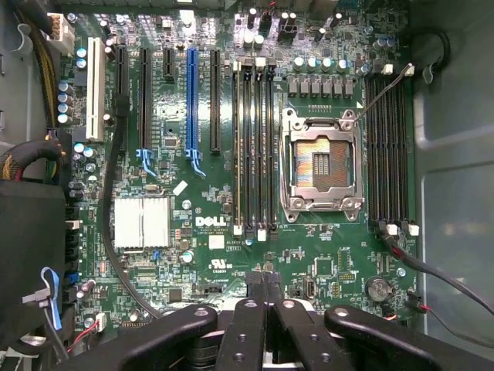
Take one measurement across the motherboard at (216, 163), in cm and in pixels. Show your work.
True size ~ 30.9 cm
Endpoints: (72, 169), (413, 157)
Size in the image = sqrt((413 - 72)**2 + (169 - 157)**2) = 341 px
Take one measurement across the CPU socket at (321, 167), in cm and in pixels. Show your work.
True size ~ 8.5 cm
Endpoints: (320, 117), (322, 211)
Size in the image = sqrt((322 - 320)**2 + (211 - 117)**2) = 94 px
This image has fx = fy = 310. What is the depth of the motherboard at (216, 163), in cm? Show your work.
Distance = focal length * true size / size in the image = 310 * 30.9 / 341 = 28.1 cm
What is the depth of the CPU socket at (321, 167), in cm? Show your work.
Distance = focal length * true size / size in the image = 310 * 8.5 / 94 = 28.0 cm
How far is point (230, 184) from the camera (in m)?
0.271
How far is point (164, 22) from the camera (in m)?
0.271
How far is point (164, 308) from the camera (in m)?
0.260
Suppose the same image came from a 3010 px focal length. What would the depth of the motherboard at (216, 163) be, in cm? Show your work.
Distance = focal length * true size / size in the image = 3010 * 30.9 / 341 = 272.8 cm
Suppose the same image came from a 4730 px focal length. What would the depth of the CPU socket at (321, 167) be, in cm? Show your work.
Distance = focal length * true size / size in the image = 4730 * 8.5 / 94 = 427.7 cm
